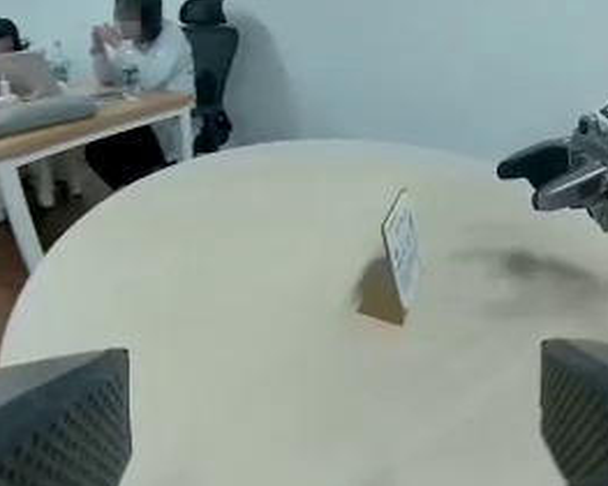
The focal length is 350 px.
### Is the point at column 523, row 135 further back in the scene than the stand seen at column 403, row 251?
Yes.

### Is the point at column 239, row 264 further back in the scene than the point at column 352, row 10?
No.

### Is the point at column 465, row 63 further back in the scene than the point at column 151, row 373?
Yes.

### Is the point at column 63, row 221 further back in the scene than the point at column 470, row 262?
Yes.

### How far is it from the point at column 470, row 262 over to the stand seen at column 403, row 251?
About 15.3 centimeters.

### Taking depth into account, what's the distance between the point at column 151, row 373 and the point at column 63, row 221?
About 198.5 centimeters.

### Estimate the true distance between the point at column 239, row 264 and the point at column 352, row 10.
About 154.5 centimeters.

